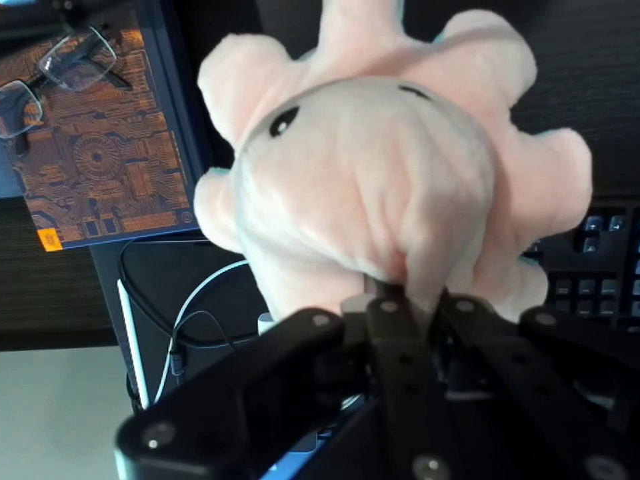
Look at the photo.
depth check: pixel [547, 149] beyond pixel [39, 307]? Answer in JSON.

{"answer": false}

depth check: pixel [629, 127] beyond pixel [65, 349]? Answer in JSON.

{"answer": false}

depth check: pixel [577, 177] beyond pixel [5, 283]? Answer in JSON.

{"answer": false}

How far does pixel [100, 419] lie from the point of view of this shot, in mm? Answer in JSON.

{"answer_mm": 978}

Please estimate how far pixel [100, 419] lies from pixel [547, 149]. I need it in mm. Answer in JSON.

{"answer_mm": 1036}

